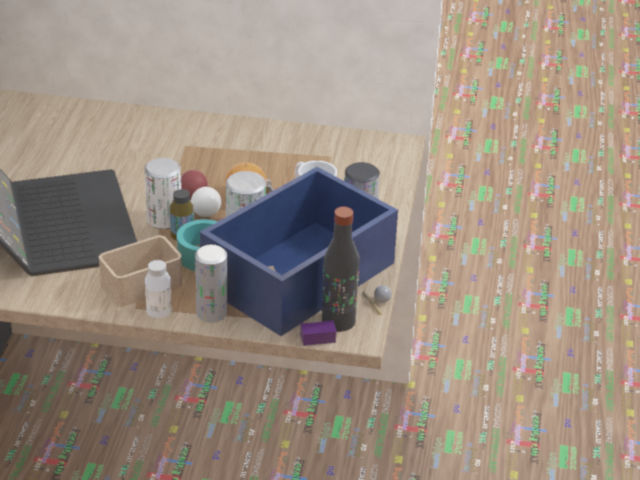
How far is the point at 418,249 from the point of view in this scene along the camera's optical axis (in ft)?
10.829

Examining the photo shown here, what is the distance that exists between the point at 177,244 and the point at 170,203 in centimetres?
9.9

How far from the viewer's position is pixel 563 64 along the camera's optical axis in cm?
481.0

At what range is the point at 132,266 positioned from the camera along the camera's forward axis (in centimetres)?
270.2

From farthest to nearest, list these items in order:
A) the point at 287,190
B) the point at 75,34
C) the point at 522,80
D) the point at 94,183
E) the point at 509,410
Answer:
the point at 522,80 > the point at 509,410 > the point at 75,34 > the point at 94,183 > the point at 287,190

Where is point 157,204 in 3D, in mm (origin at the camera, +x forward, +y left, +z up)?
(2792, 302, 66)

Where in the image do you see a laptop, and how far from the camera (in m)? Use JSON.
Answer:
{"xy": [63, 221], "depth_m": 2.818}

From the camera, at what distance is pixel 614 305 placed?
12.451ft

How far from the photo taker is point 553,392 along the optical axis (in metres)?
3.518

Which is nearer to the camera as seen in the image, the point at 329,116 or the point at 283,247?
the point at 283,247

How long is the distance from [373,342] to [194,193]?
1.644 feet

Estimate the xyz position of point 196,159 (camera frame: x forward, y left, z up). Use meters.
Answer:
(3.029, 0.249, 0.162)

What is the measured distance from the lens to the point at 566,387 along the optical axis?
353.3 cm

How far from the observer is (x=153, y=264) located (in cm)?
257.5

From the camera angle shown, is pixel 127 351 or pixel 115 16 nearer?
pixel 115 16

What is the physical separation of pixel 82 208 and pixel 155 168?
184 millimetres

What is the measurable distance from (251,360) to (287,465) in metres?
0.353

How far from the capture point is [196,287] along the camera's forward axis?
8.459 feet
